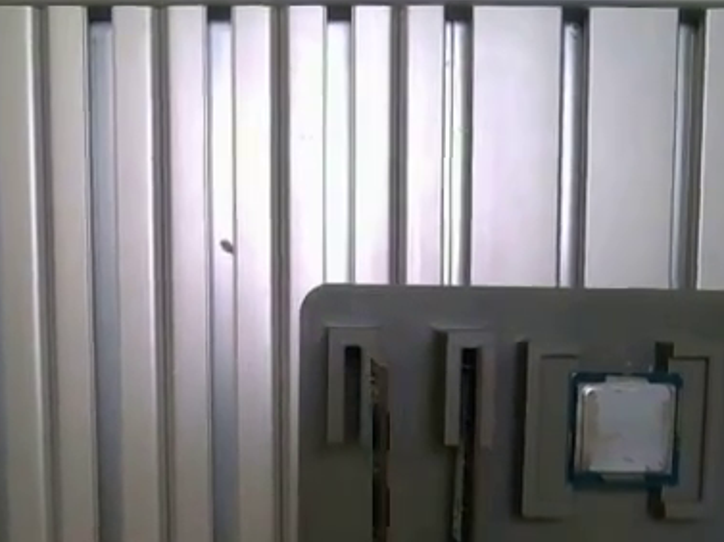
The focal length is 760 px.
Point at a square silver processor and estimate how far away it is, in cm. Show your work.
Location: (625, 412)
Edge pixels: (575, 424), (674, 430)
Size in the image = sqrt((674 - 575)**2 + (430 - 424)**2) = 99 px
True size ~ 3.3 cm
Depth = focal length * true size / size in the image = 760 * 3.3 / 99 = 25.3 cm
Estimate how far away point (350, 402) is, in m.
0.243
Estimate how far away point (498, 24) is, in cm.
25.1
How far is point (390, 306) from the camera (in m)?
0.248
